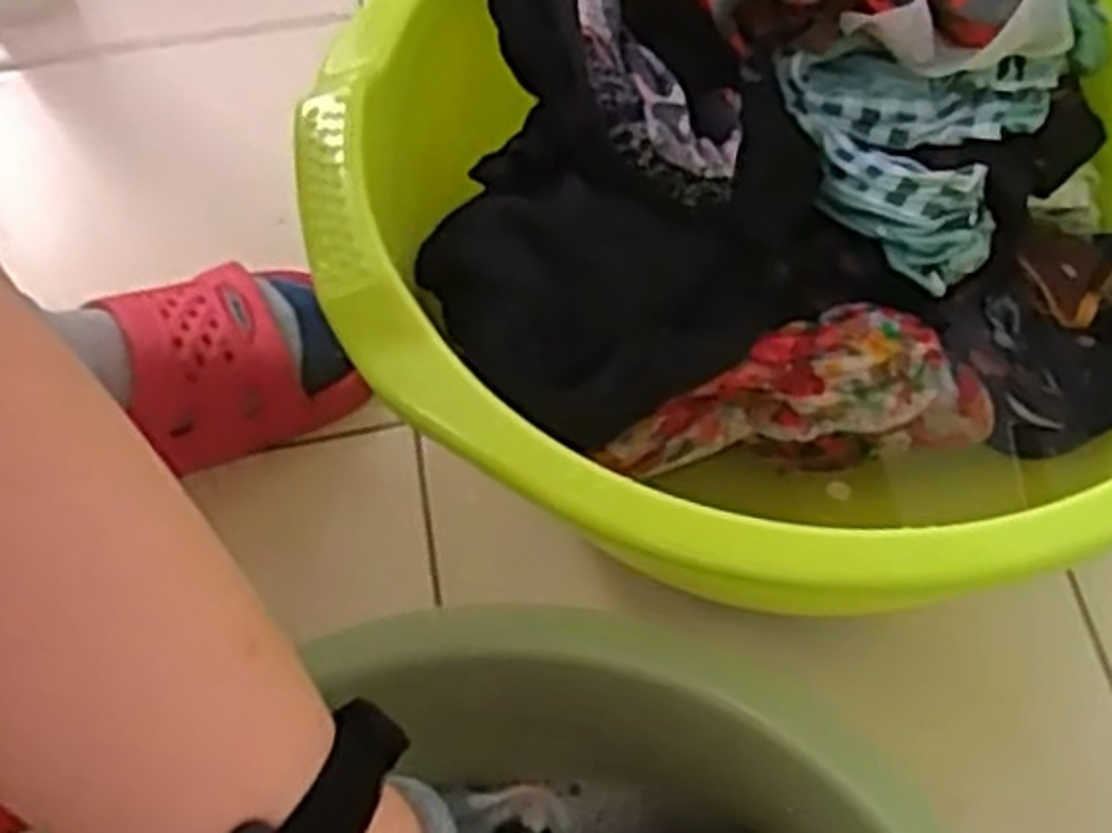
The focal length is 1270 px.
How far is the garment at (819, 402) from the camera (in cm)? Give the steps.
Edge pixels: (597, 457), (991, 404)
Actual size ≈ 18.0 cm
Size in the image = √((991 − 597)² + (457 − 404)²) = 398 px
Distance from the camera = focal length × actual size / size in the image = 1270 × 18.0 / 398 = 57.4 cm
